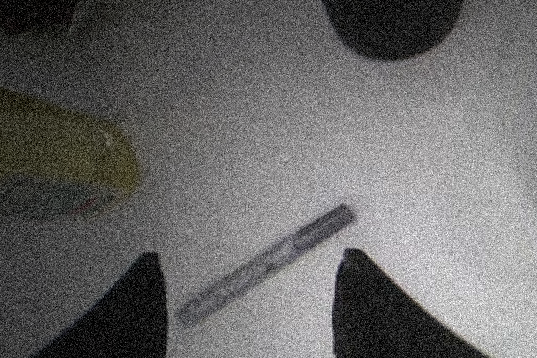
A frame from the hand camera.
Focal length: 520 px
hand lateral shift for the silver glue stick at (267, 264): Right: 1.4 cm
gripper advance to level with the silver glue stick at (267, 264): 15.2 cm
